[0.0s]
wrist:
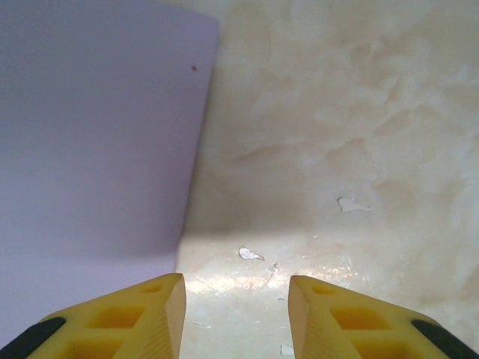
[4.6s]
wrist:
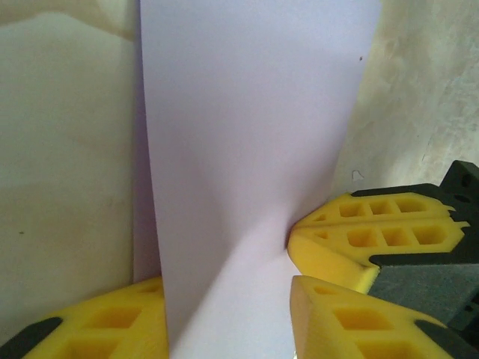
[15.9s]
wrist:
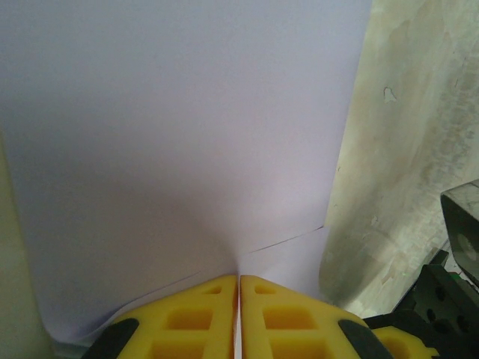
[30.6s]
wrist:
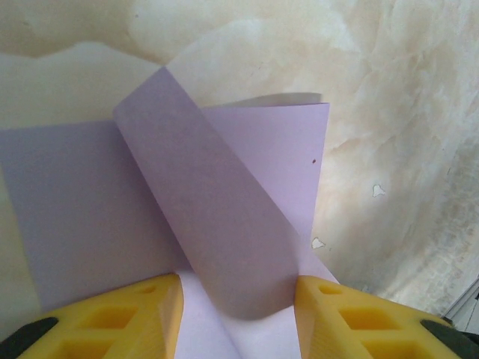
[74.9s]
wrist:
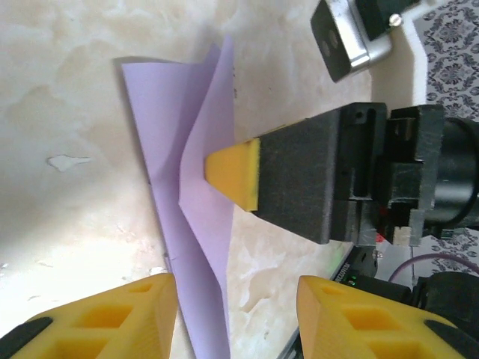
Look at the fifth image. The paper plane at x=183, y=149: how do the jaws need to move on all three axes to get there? 30 millimetres left, then 16 millimetres up, then 87 millimetres forward.
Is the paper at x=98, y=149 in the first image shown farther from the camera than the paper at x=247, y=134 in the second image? Yep.
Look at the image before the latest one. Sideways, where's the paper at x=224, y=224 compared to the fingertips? 4 millimetres left.
